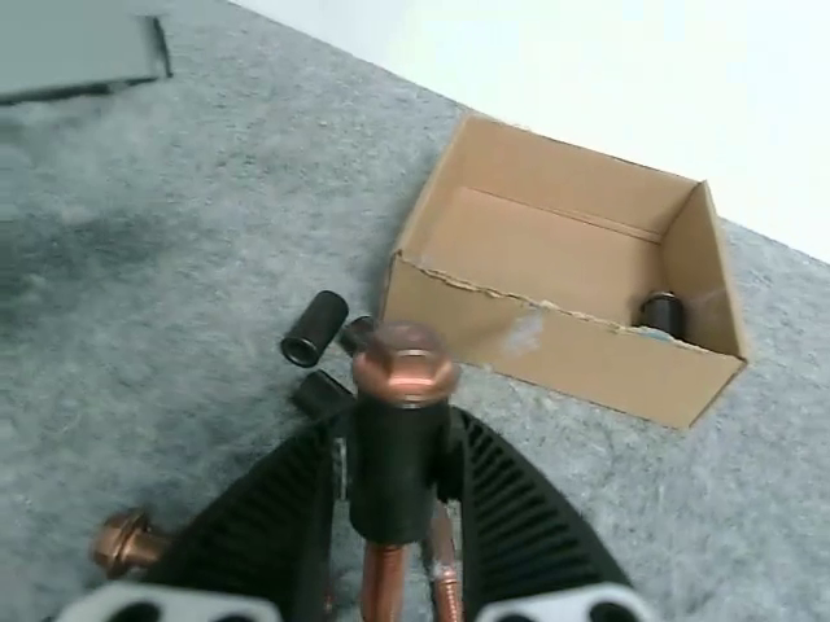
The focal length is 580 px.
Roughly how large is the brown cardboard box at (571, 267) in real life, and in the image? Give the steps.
Physical size ≈ 15.0 cm
Edge pixels: (408, 216), (739, 320)
Size in pixels = √((739 - 408)² + (320 - 216)²) = 347 px
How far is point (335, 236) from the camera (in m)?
0.326
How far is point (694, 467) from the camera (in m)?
0.254
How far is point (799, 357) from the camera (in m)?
0.325
